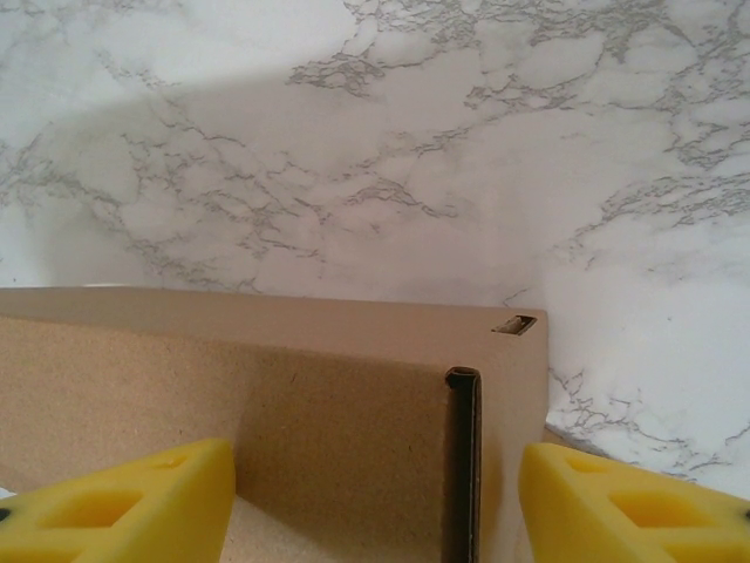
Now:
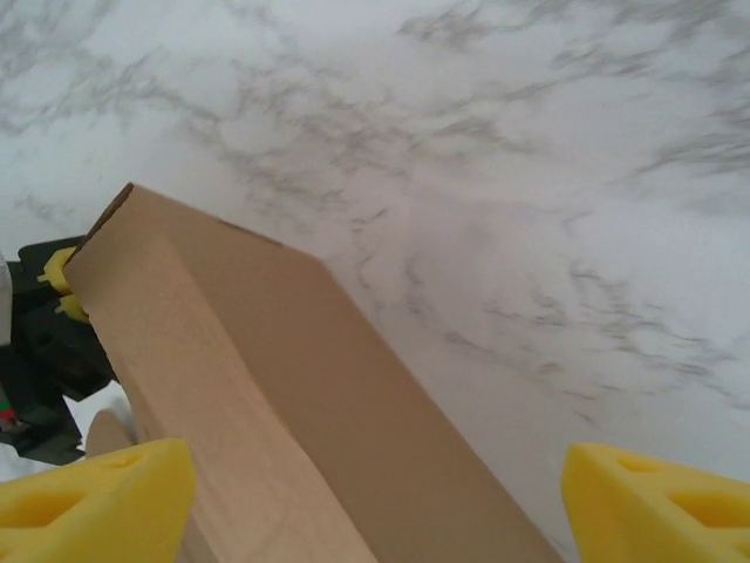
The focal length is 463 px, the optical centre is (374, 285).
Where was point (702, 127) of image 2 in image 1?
[650, 168]
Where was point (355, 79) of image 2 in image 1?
[251, 143]
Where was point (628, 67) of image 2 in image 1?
[553, 99]
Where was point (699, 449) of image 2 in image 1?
out of view
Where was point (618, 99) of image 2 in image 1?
[546, 141]
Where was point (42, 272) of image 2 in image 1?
moved
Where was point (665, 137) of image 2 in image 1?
[607, 185]
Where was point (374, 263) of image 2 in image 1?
hidden
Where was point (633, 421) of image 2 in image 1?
hidden
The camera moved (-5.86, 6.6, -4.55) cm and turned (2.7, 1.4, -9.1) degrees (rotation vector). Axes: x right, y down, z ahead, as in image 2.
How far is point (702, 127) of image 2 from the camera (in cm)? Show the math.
Match in image 1: (650, 168)
Lens distortion: small
Without the rotation = (650, 168) rotated by (-2.7, -1.4, 9.1) degrees = (646, 235)
Parallax in y = 235 − 127 = 108 px
Pixels from centre = 235 − 285 = -50 px
Depth = (focal length × move down − pixels from centre × move ahead) / parallax = (463 × 6.6 − (-50) × (-4.55)) / 108 = (3055.8 − 227.5) / 108 = 2828.3 / 108 = 26.2 cm
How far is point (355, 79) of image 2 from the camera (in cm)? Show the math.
Match in image 1: (251, 143)
Lens distortion: small
Without the rotation = (251, 143) rotated by (-2.7, -1.4, 9.1) degrees = (263, 147)
Parallax in x = 263 − 355 = -92 px
Pixels from centre = 263 − 374 = -111 px
Depth = (focal length × move right − pixels from centre × move ahead) / parallax = (463 × (-5.86) − (-111) × (-4.55)) / (-92) = (-2713.18 − 505.05) / (-92) = -3218.23 / (-92) = 35.0 cm
